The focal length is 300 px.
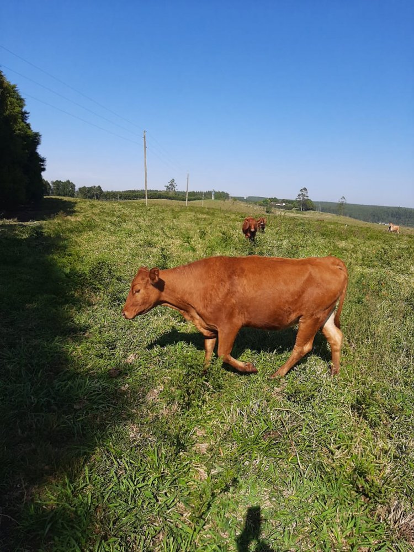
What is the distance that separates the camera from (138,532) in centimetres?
272

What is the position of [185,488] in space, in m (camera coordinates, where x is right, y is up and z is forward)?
(-0.22, -2.18, 3.12)

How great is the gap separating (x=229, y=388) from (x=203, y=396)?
439 millimetres

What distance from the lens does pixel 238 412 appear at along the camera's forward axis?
13.1ft

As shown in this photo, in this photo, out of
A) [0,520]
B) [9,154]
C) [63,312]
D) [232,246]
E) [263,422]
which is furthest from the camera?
[9,154]

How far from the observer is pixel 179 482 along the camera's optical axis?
3160 millimetres

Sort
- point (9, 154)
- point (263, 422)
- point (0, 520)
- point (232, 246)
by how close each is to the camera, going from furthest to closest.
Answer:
point (9, 154) → point (232, 246) → point (263, 422) → point (0, 520)

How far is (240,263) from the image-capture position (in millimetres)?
4910

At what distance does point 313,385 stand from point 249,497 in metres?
1.99

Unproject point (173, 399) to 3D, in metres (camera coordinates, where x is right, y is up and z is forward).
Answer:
(-0.46, -1.70, 4.16)

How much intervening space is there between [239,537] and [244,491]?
43cm

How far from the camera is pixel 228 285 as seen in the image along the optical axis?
4738 mm

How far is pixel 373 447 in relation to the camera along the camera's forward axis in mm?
3443

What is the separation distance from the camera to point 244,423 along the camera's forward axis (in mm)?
3830

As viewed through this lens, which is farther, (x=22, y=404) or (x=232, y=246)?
(x=232, y=246)

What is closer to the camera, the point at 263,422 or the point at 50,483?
the point at 50,483

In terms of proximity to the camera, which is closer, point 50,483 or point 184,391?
point 50,483

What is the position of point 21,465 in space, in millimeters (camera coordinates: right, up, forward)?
(-1933, -1967, 3158)

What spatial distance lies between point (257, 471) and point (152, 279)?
2927 mm

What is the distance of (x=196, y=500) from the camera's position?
294 cm

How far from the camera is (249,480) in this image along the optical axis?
318 cm

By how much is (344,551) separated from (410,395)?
97.6 inches

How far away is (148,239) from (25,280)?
703 cm
